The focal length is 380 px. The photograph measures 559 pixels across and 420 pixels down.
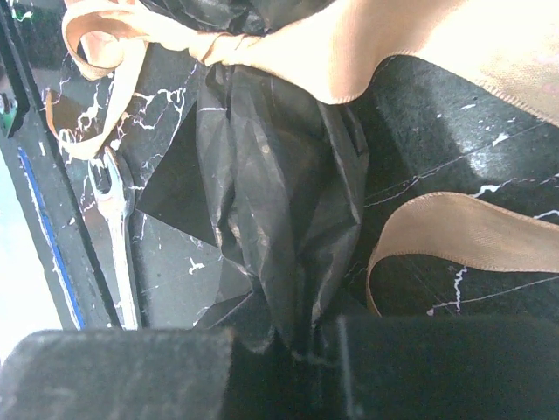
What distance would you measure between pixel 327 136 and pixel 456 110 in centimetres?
4.2

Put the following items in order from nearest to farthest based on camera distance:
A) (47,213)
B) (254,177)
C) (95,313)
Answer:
(254,177) < (95,313) < (47,213)

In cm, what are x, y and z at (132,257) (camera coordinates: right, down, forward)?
(-10.1, 3.3, 26.8)

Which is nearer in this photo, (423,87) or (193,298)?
(423,87)

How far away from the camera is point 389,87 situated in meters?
0.117

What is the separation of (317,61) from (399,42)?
0.099 feet

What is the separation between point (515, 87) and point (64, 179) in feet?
1.148

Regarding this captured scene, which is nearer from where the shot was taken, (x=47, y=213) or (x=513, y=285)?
(x=513, y=285)

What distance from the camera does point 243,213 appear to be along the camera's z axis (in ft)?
0.274

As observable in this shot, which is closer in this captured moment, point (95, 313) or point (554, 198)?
point (554, 198)

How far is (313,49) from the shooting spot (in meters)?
0.088

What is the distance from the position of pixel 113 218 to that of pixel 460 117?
230mm

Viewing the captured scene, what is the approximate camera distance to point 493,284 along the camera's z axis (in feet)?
0.350

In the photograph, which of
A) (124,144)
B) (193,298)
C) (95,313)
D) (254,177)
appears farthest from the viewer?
(95,313)

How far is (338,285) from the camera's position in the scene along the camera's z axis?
82 mm

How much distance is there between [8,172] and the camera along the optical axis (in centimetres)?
43.9

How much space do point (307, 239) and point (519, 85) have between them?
0.068 meters

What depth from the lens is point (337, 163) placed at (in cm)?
9.1

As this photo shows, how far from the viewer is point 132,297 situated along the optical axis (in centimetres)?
27.2

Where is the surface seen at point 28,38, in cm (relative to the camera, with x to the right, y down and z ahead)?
(-20.3, -13.8, 32.1)

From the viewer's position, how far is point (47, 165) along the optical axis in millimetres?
362

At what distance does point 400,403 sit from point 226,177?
6.9 centimetres

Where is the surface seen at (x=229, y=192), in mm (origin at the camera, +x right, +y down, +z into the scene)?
(-12, -4, 90)
